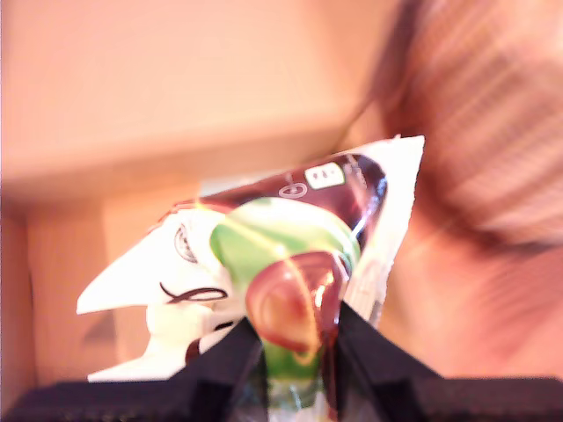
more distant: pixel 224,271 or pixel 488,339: pixel 488,339
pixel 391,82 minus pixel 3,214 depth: 7.7 cm
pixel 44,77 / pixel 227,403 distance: 18.3 cm
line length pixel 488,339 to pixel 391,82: 18.1 cm
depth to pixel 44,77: 18.6 cm
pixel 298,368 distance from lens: 9.8 cm
